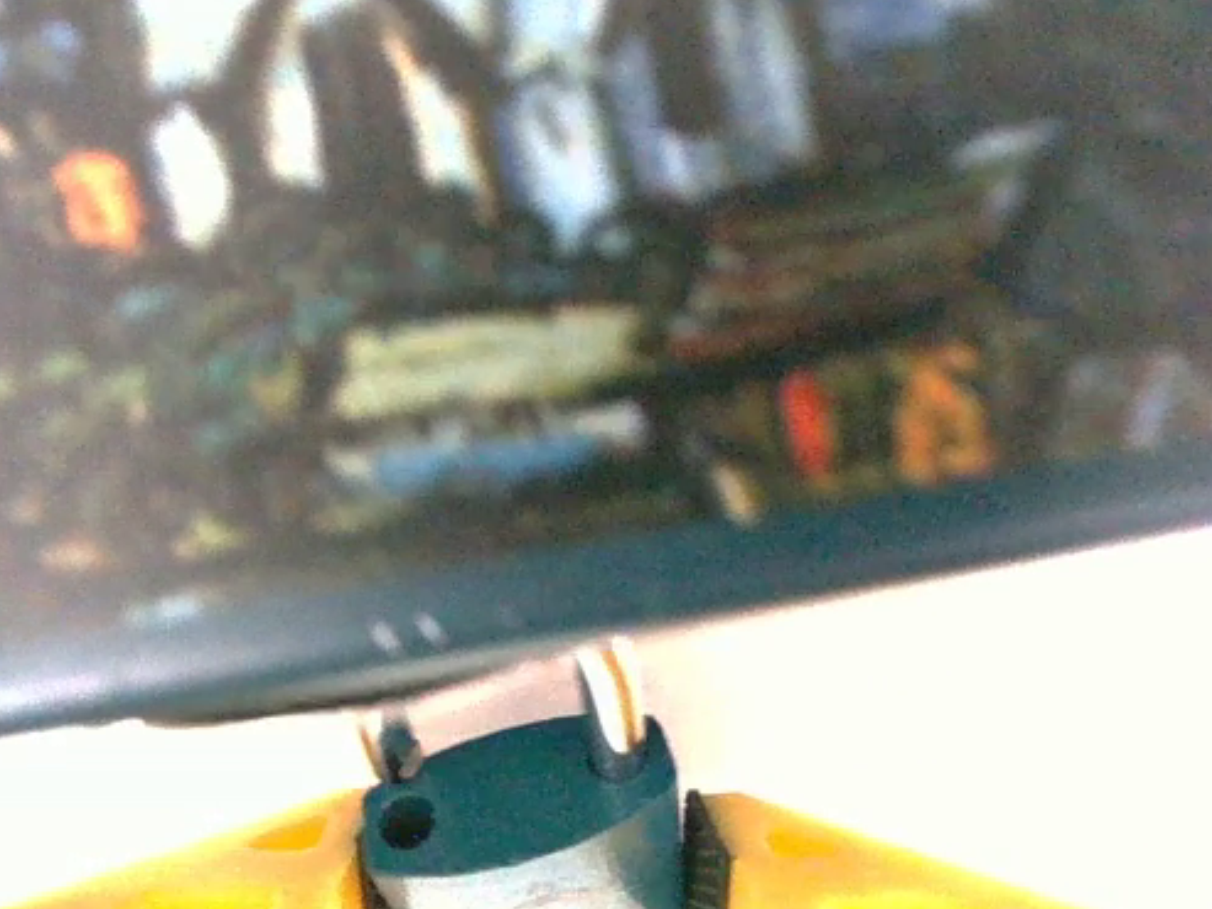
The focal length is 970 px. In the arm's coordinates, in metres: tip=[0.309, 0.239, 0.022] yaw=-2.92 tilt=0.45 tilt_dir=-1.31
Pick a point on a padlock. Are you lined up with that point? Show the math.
Padlock: pixel (527, 819)
Where the gripper would land: (547, 838)
Error right in the image ≈ -0.002 m
Error up in the image ≈ 0.009 m
Image right, in the arm's axes = (cos(yaw), sin(yaw)) = (cos(-2.92), sin(-2.92)) = (-0.976, -0.220)
Image up, in the arm's axes = (-sin(yaw), cos(yaw)) = (0.220, -0.976)
Move = error right * image right + error up * image up = -0.002 * (-0.976, -0.220) + 0.009 * (0.220, -0.976) = (0.004, -0.008) m
Goal = tip + move = (0.309, 0.239) + (0.004, -0.008) = (0.313, 0.231) m
Length of the move = sqrt(0.004^2 + (-0.008)^2) = 0.009 m
Lined up (within 0.02 m)? 0.009 < 0.02, so yes
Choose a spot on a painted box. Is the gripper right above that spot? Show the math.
Painted box: pixel (490, 273)
Where the gripper would land: (547, 838)
Error right in the image ≈ -0.001 m
Error up in the image ≈ 0.040 m
Image right, in the arm's axes = (cos(yaw), sin(yaw)) = (cos(-2.92), sin(-2.92)) = (-0.976, -0.220)
Image up, in the arm's axes = (-sin(yaw), cos(yaw)) = (0.220, -0.976)
Move = error right * image right + error up * image up = -0.001 * (-0.976, -0.220) + 0.040 * (0.220, -0.976) = (0.010, -0.039) m
Goal = tip + move = (0.309, 0.239) + (0.010, -0.039) = (0.319, 0.200) m
Length of the move = sqrt(0.010^2 + (-0.039)^2) = 0.040 m
Lined up (within 0.02 m)? 0.040 >= 0.02, so no
